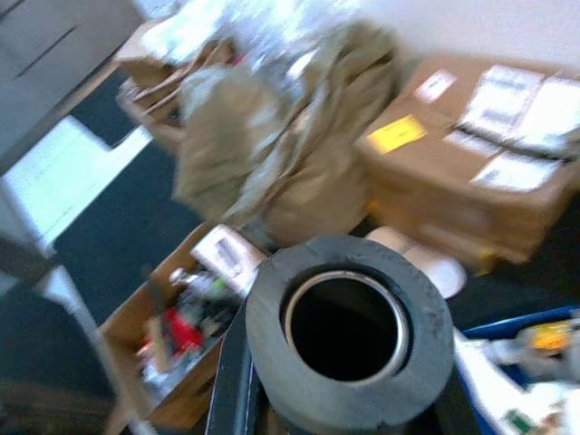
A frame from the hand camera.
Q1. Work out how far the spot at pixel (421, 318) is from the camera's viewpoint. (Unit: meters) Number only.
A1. 0.061

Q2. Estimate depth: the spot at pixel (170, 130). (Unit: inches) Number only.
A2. 46.4

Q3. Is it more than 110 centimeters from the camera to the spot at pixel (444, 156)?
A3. no

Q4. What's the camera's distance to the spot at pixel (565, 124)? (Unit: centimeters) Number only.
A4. 67.8

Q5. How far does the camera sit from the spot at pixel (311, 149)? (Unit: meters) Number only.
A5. 0.786

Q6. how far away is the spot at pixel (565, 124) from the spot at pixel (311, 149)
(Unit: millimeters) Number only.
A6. 484

